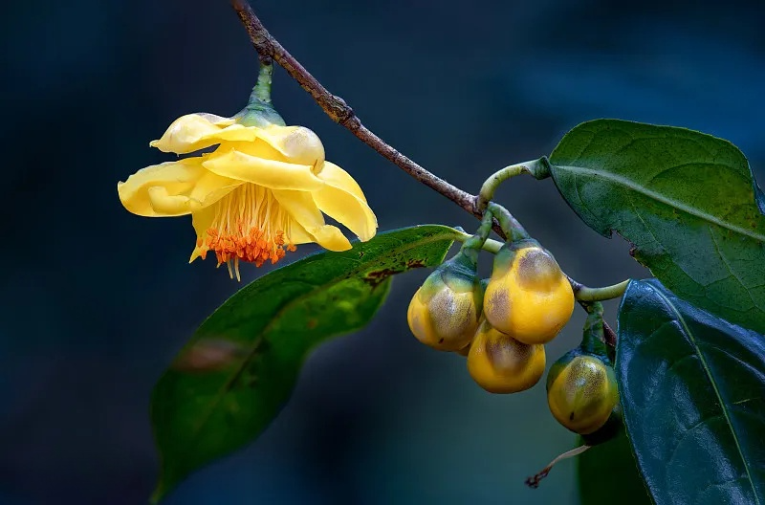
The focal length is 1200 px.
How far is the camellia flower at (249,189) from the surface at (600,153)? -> Roughly 0.074 metres
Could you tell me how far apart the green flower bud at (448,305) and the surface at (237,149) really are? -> Roughly 0.051 metres
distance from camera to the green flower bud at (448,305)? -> Roughly 0.229 metres
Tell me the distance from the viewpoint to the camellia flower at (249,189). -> Roughly 0.254 metres
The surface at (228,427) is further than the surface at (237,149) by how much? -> Roughly 0.059 metres
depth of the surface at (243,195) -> Roughly 0.254 metres
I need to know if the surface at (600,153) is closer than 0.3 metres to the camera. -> Yes
